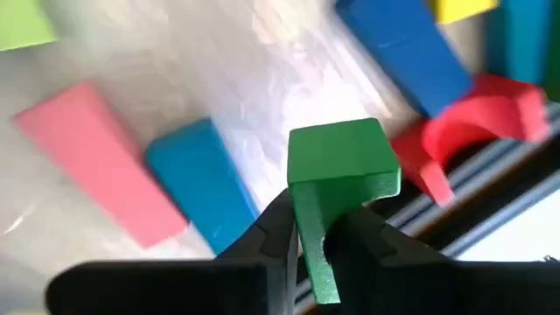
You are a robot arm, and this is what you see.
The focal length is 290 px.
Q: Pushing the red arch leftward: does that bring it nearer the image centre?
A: yes
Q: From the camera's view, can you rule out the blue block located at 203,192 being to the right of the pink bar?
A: no
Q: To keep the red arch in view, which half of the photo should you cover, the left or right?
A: left
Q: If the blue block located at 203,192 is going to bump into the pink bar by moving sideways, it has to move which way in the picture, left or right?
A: left
